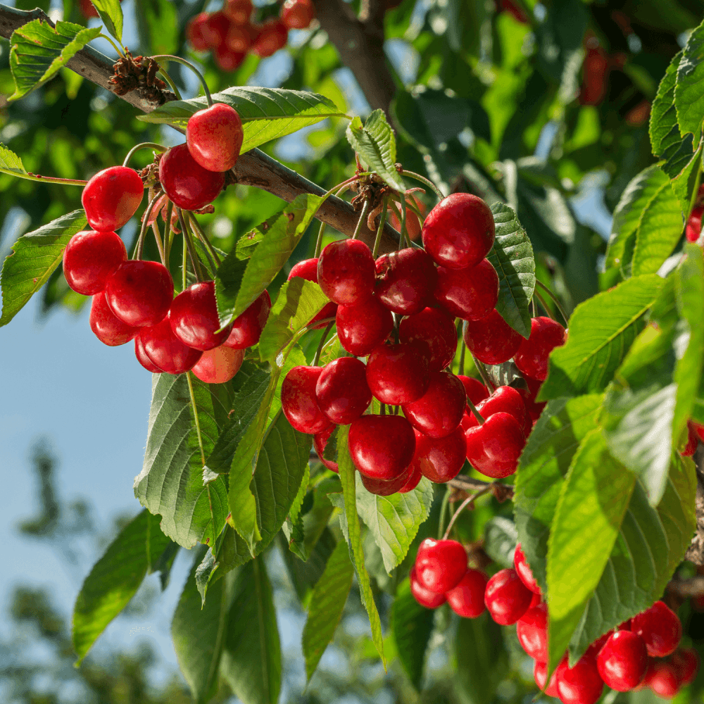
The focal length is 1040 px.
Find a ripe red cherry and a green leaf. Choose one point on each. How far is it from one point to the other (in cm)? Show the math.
Ripe red cherry: pixel (459, 231), depth ≈ 32.2 cm
Green leaf: pixel (254, 111), depth ≈ 33.4 cm
Gap in the image plane ≈ 7.6 cm
Depth gap = 33.4 - 32.2 = 1.2 cm
Straight-line distance = √(gap in the image plane² + depth gap²) = √(7.6² + 1.2²) = 7.7 cm
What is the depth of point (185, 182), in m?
0.331
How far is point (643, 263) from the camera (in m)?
0.349
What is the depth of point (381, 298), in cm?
32.5
